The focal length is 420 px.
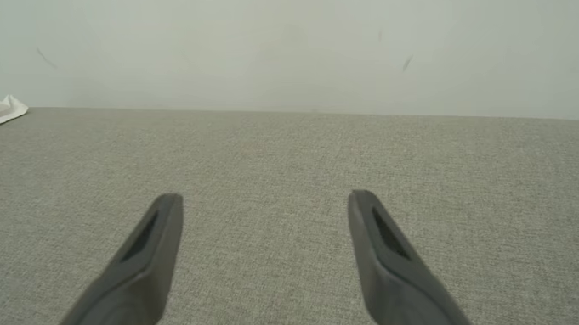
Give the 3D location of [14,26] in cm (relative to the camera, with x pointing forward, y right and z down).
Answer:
(64.5, -42.5, -21.0)

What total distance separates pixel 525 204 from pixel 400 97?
0.984 ft

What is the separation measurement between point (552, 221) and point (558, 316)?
6.7 cm

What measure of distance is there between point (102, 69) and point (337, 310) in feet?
1.888

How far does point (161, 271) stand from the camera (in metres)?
0.090

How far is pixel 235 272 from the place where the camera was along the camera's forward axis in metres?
0.219

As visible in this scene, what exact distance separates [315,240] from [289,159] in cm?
9.9

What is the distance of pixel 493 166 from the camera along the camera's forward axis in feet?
0.937

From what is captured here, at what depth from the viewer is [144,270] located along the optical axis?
84 millimetres

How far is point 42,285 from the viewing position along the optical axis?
225mm

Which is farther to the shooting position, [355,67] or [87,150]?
[355,67]

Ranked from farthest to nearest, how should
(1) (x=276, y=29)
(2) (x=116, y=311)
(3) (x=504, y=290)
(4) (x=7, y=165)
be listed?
1. (1) (x=276, y=29)
2. (4) (x=7, y=165)
3. (3) (x=504, y=290)
4. (2) (x=116, y=311)

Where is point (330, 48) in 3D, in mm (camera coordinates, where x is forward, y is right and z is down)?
(525, 49, -139)

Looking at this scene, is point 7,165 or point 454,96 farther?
point 454,96

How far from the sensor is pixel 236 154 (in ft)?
1.094

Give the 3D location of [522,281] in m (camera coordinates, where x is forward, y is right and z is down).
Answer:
(0.194, 0.110, 0.056)

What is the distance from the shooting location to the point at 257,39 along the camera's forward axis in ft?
1.793

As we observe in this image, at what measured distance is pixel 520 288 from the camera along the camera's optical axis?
0.625 ft

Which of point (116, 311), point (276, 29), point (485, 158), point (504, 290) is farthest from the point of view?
point (276, 29)

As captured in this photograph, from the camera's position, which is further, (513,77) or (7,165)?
(513,77)

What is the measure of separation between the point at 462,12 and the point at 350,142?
23.6cm

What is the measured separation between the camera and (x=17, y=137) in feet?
1.378

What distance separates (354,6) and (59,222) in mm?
388
